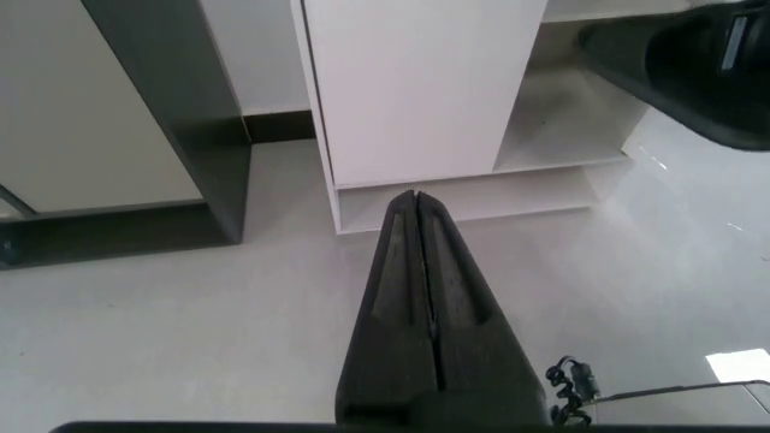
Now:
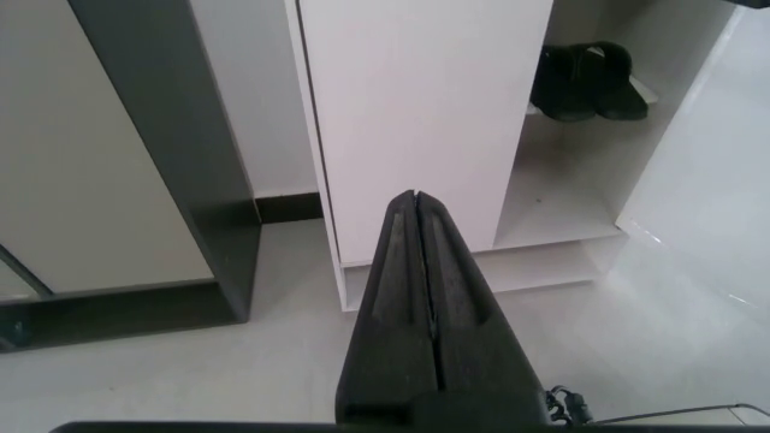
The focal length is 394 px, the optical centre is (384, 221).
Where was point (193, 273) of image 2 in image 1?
[180, 194]
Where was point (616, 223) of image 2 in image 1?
[622, 148]
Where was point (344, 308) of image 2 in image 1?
[339, 231]
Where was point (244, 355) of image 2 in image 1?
[239, 276]
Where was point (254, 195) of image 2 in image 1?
[242, 112]
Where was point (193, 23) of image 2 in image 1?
out of view
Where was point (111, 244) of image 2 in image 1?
[90, 162]
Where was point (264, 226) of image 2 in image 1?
[254, 146]
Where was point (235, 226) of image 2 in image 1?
[222, 145]
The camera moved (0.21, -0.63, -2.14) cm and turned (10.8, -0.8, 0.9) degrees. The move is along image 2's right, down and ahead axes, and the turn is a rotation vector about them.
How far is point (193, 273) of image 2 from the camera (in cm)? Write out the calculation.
In image 1: (180, 194)
Lens distortion: small
Corrected for the turn = (180, 194) rotated by (-10.8, 0.8, -0.9) degrees = (186, 272)
Disparity in x = 186 - 193 = -7 px, too small to triangulate
Depth by eye ~ 58.6 cm
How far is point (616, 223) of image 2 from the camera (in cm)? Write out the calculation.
In image 1: (622, 148)
Lens distortion: small
Corrected for the turn = (622, 148) rotated by (-10.8, 0.8, -0.9) degrees = (625, 219)
Disparity in x = 625 - 616 = 9 px, too small to triangulate
Depth by eye ~ 65.5 cm
